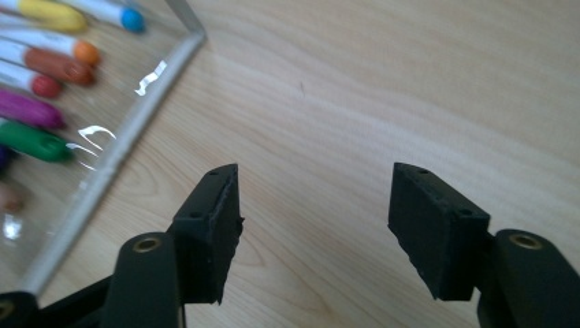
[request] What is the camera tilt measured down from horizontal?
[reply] Roughly 70°.
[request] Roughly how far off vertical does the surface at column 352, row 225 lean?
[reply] Roughly 90°.
